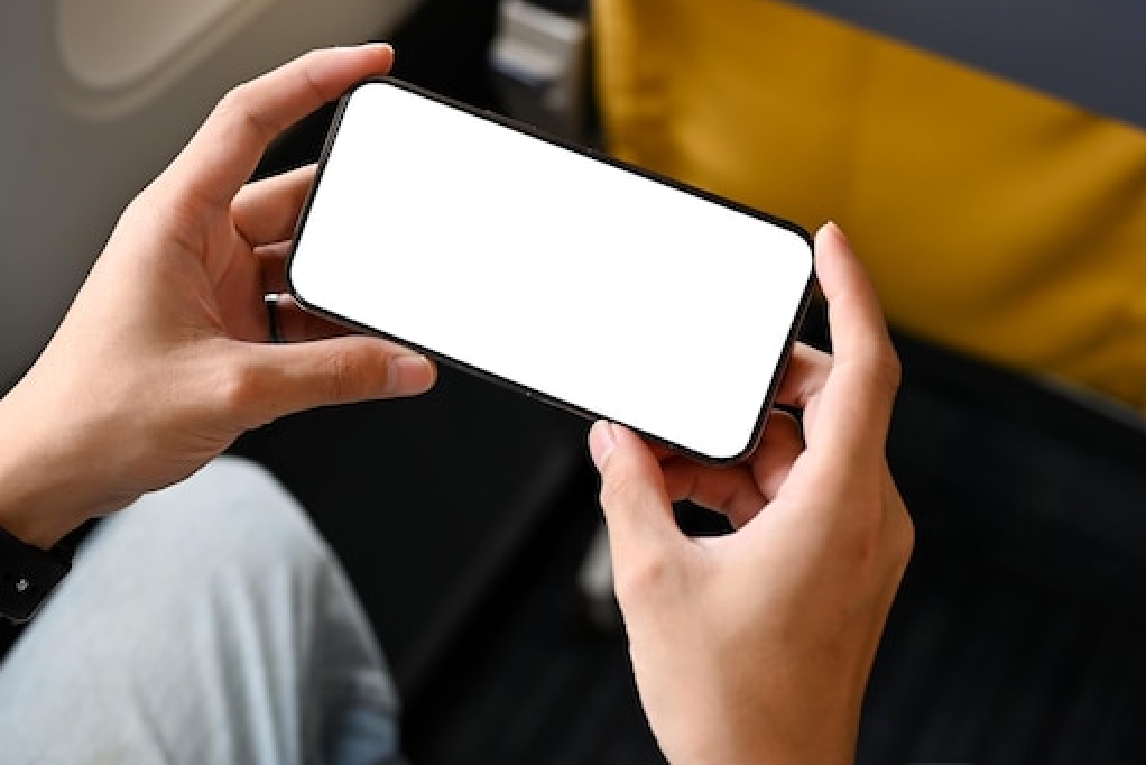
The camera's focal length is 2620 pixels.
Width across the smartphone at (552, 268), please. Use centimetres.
7.1 cm.
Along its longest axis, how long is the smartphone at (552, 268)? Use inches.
5.6 in.
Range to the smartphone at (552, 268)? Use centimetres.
74.4 cm.
